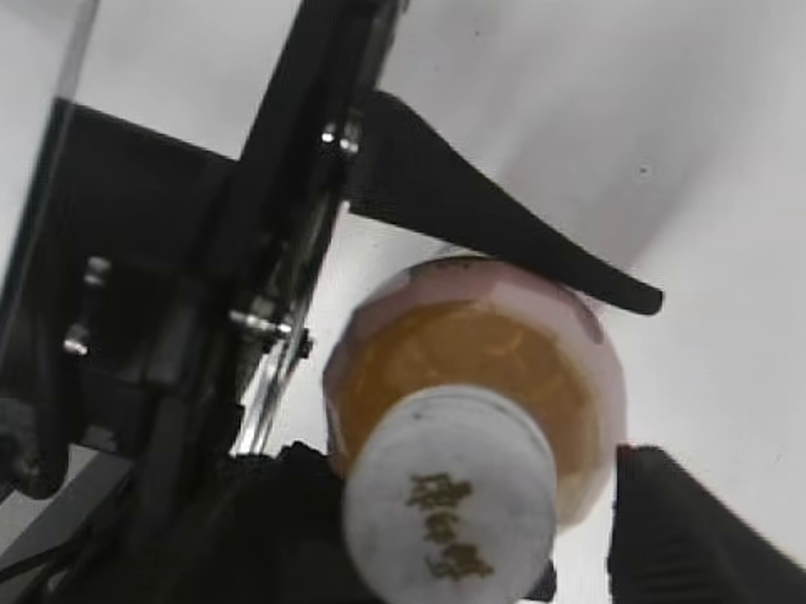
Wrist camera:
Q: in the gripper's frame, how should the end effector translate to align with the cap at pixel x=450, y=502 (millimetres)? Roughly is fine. 1 mm to the right, then 7 mm up.
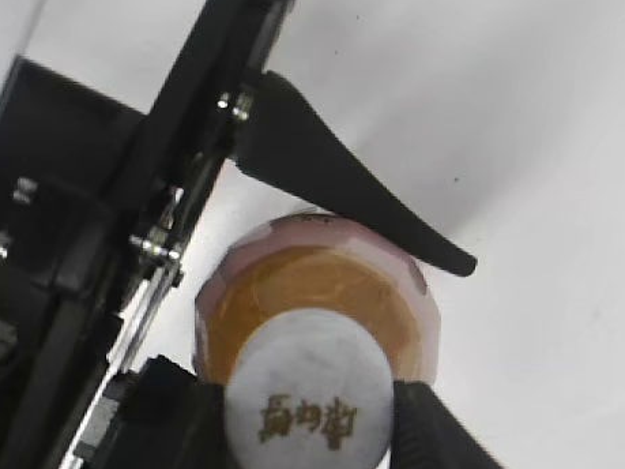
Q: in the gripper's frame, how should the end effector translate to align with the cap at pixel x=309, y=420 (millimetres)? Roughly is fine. 0 mm to the left, then 9 mm up.
